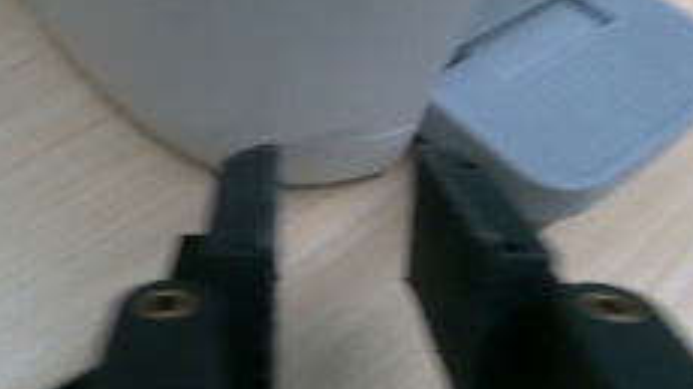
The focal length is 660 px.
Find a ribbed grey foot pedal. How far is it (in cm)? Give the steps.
Location: (589, 82)
Opposite edges: (508, 25), (645, 161)
Size in the image = √((645 - 508)² + (161 - 25)²) = 193 px
Real size ≈ 4.1 cm
Distance = focal length × real size / size in the image = 660 × 4.1 / 193 = 14.0 cm
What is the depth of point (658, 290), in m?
0.143
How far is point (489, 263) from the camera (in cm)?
7.3
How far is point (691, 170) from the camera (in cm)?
16.3
